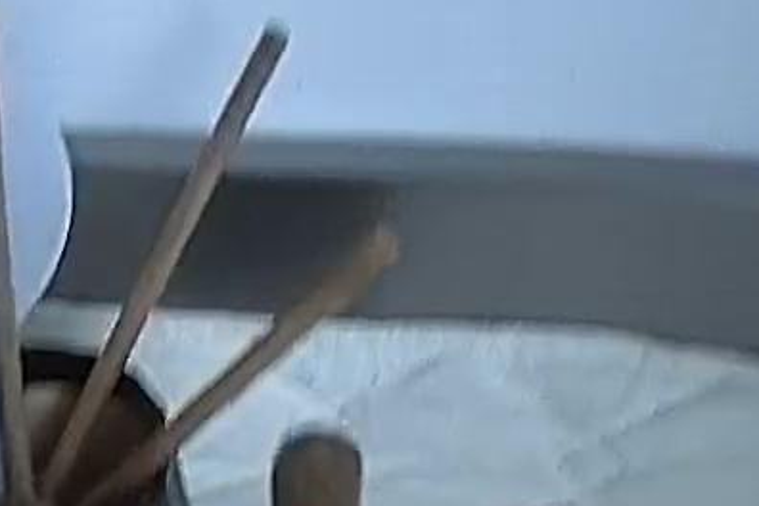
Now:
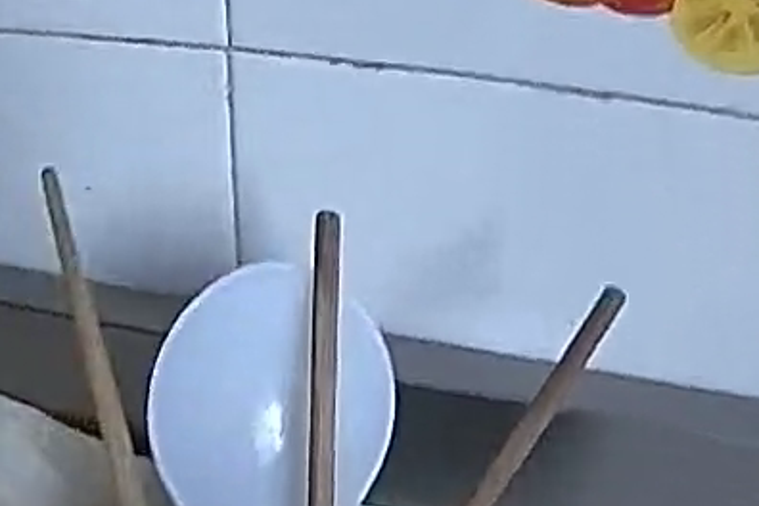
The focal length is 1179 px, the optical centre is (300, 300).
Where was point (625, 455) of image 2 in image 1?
[360, 216]
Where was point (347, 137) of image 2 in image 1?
out of view
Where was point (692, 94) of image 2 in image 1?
out of view
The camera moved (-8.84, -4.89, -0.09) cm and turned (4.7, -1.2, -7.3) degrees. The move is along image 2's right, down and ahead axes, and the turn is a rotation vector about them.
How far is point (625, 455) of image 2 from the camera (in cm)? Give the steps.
Same point in image 1: (360, 216)
Lens distortion: too large to triangulate
Depth by eye ≈ 41.9 cm
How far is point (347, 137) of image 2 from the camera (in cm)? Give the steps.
Same point in image 1: out of view, so can't triangulate
Depth by eye ≈ 42.2 cm
